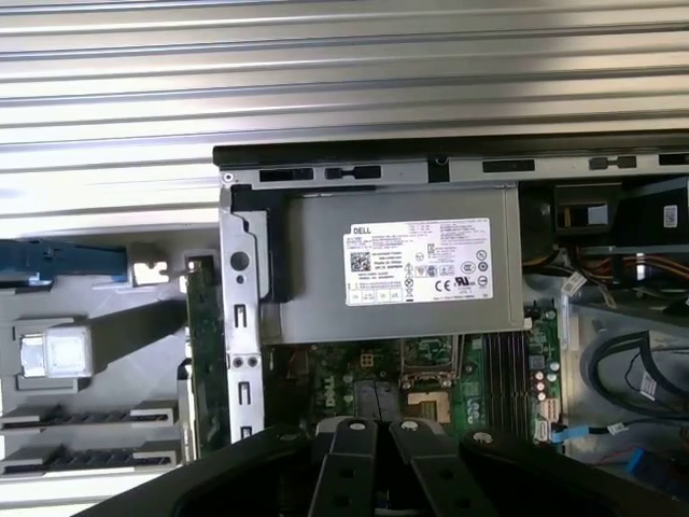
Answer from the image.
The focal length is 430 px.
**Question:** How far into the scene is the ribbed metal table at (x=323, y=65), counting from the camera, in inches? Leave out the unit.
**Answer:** 14.7

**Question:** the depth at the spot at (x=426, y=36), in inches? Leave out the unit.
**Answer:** 14.8

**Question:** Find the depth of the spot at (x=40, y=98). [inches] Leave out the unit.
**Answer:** 14.6

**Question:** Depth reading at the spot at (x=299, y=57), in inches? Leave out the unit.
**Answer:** 14.7

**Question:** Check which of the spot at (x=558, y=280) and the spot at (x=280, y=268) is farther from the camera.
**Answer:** spot at (x=558, y=280)

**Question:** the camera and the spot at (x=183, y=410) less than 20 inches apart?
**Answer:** Yes

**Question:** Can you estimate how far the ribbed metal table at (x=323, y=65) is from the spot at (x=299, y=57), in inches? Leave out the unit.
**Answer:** 0.9

